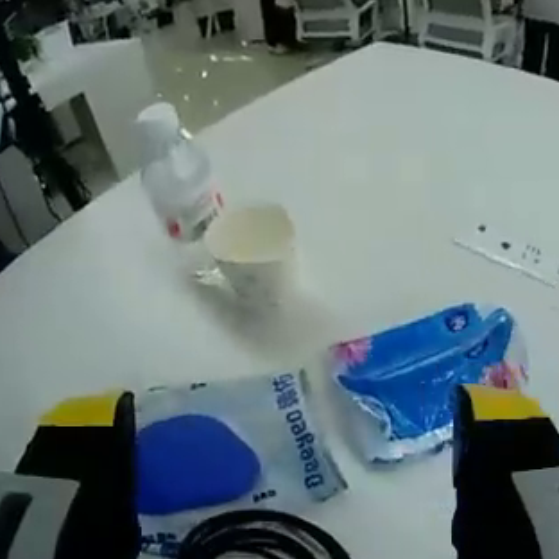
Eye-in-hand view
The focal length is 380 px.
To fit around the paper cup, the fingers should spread 59 mm.
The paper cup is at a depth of 289 mm.
